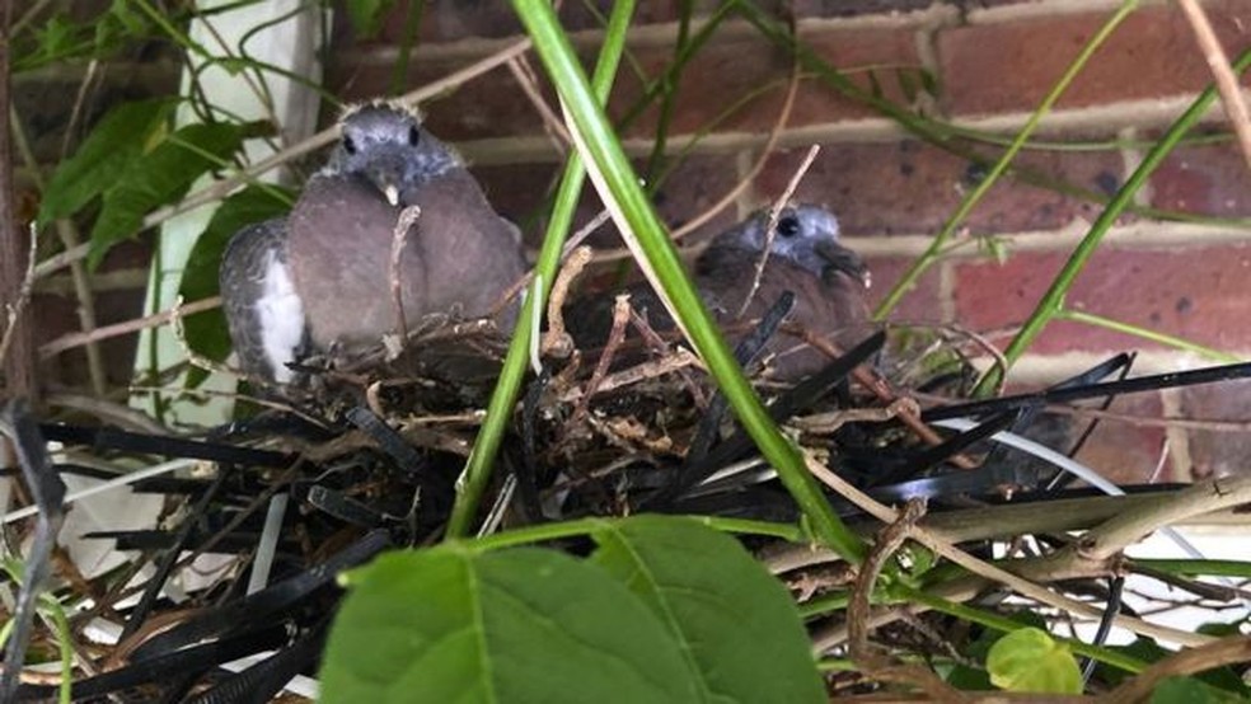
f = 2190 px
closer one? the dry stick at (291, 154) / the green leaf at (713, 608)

The green leaf.

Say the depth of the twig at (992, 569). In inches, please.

Roughly 28.8 in.

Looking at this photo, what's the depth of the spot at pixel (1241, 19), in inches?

Roughly 46.8 in.

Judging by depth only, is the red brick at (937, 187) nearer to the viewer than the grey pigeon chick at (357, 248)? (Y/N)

N.

